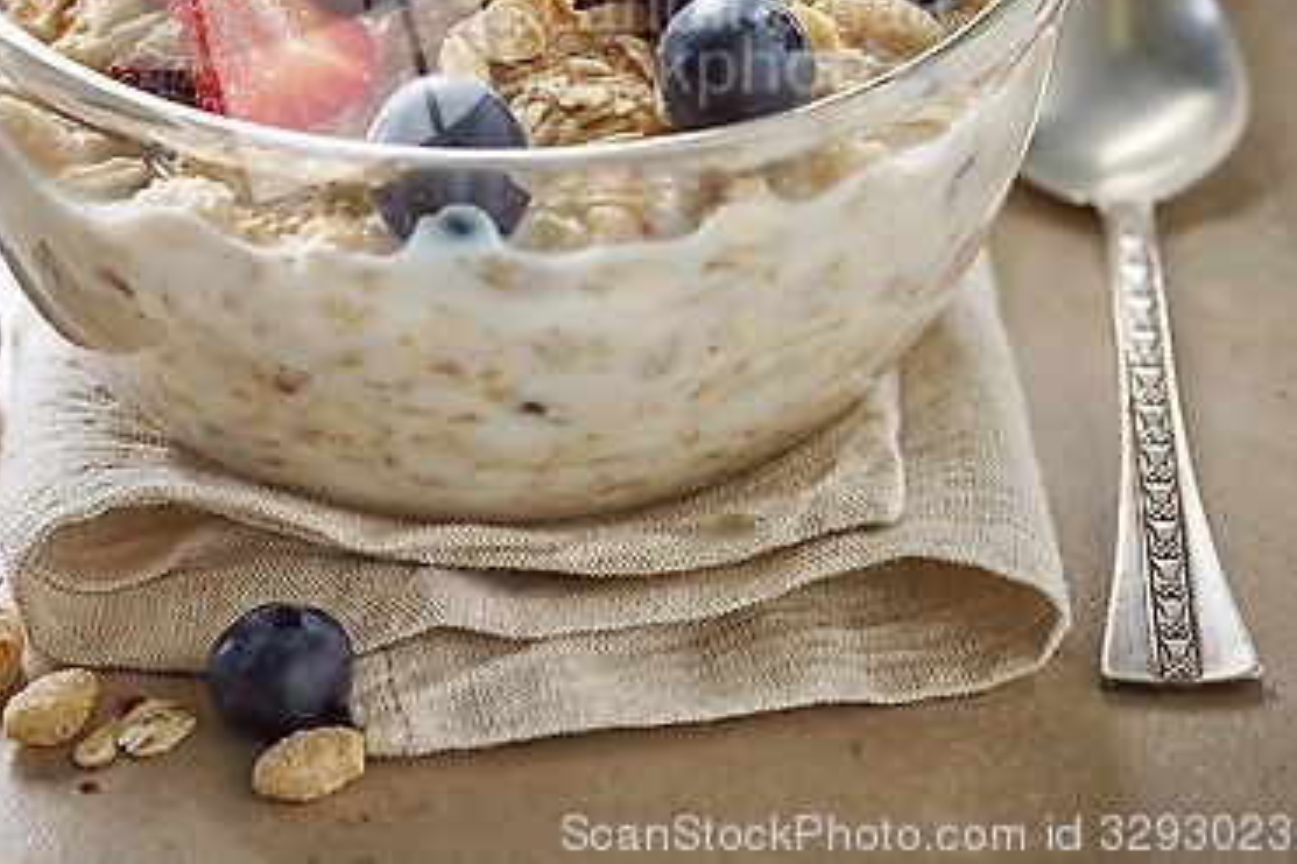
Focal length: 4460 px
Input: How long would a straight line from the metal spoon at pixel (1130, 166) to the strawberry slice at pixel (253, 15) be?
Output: The metal spoon at pixel (1130, 166) and the strawberry slice at pixel (253, 15) sit about 13 centimetres from each other.
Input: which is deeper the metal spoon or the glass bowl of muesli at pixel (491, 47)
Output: Out of the metal spoon and the glass bowl of muesli at pixel (491, 47), the one further from the camera is the metal spoon.
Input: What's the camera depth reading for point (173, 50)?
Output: The scene depth at point (173, 50) is 49 centimetres.
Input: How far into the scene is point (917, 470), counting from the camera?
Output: The camera is separated from point (917, 470) by 50 centimetres.
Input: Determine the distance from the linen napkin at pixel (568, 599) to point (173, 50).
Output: Between the linen napkin at pixel (568, 599) and point (173, 50), the distance is 7 centimetres.
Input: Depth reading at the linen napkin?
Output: The linen napkin appears at a camera distance of 49 centimetres.
